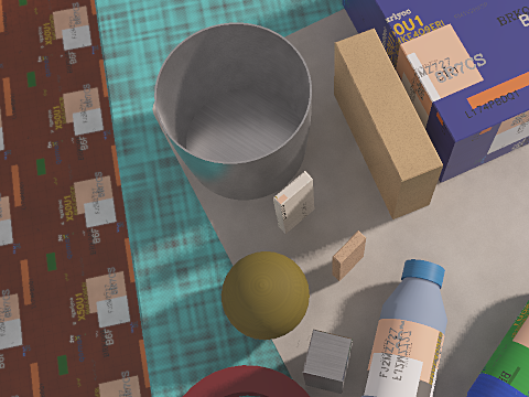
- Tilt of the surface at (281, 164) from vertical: 4°
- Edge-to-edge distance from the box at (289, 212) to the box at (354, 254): 4.6 cm
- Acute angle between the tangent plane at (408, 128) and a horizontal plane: 0°
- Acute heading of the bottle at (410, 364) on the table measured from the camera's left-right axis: 74°
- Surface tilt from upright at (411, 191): 0°
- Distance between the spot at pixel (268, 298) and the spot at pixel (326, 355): 5.8 cm
